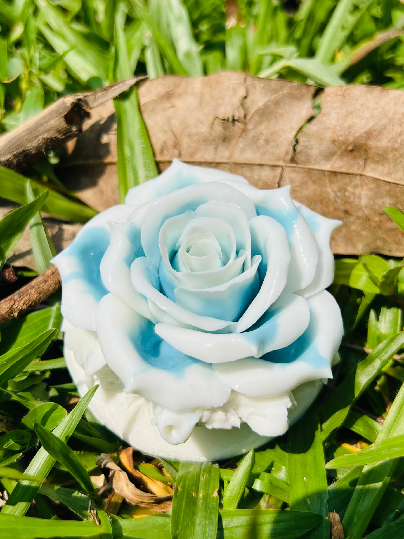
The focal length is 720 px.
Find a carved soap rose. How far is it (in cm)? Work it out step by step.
Location: (200, 313)
Edge pixels: (156, 453), (243, 179)
Size in pixels = √((243 − 156)² + (453 − 179)²) = 287 px
Actual size ≈ 6.4 cm
Depth = focal length × actual size / size in pixels = 720 × 6.4 / 287 = 16.1 cm
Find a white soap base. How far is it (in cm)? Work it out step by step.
Location: (148, 435)
Edge pixels: (92, 412), (292, 422)
Size in pixels = √((292 − 92)² + (422 − 412)²) = 200 px
Actual size ≈ 4.9 cm
Depth = focal length × actual size / size in pixels = 720 × 4.9 / 200 = 17.6 cm
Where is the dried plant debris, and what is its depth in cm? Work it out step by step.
Location: (131, 488)
Edge pixels: (98, 458), (169, 511)
Size in pixels = √((169 − 98)² + (511 − 458)²) = 89 px
Actual size ≈ 2.2 cm
Depth = focal length × actual size / size in pixels = 720 × 2.2 / 89 = 17.8 cm
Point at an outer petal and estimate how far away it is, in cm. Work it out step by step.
Location: (245, 342)
Edge pixels: (175, 347), (308, 319)
Size in pixels = √((308 − 175)² + (347 − 319)²) = 136 px
Actual size ≈ 2.9 cm
Depth = focal length × actual size / size in pixels = 720 × 2.9 / 136 = 15.4 cm
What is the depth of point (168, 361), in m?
0.161
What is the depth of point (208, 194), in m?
0.166
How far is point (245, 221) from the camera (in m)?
0.160
